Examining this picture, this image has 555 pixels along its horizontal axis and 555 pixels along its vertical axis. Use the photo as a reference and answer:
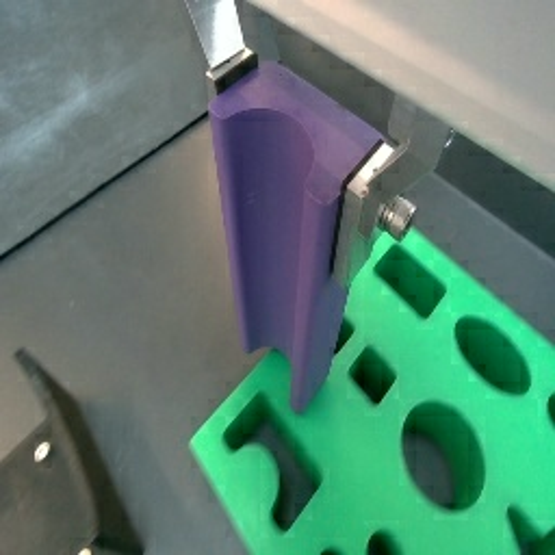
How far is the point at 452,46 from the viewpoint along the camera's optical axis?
6.5cm

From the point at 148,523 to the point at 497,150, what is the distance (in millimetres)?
277

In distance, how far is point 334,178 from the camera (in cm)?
10.5

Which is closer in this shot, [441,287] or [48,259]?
[441,287]

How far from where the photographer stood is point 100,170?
0.408 m

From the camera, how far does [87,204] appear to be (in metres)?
0.402

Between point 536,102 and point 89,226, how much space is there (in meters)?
0.415

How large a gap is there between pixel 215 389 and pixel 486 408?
0.207 metres

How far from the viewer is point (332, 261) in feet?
0.411

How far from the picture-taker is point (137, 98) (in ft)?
1.402

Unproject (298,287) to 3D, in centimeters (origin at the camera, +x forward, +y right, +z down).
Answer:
(13.9, 1.1, 0.3)

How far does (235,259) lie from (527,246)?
0.340 m

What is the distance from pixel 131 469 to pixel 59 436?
2.52 inches

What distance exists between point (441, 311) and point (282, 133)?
0.654 feet

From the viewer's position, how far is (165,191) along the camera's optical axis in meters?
0.407

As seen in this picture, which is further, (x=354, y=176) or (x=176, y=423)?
(x=176, y=423)

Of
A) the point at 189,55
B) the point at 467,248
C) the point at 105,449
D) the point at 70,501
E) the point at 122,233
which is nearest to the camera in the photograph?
the point at 70,501

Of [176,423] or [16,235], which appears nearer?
[176,423]

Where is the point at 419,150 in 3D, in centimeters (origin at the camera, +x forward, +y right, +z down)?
(9.2, 4.1, -2.6)

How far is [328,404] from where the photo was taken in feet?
0.773

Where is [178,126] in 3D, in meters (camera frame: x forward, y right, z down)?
(0.452, -0.124, -0.151)

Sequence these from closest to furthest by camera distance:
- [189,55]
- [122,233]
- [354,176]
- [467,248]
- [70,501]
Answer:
[354,176] → [70,501] → [467,248] → [122,233] → [189,55]

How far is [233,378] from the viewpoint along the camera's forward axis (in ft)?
0.980
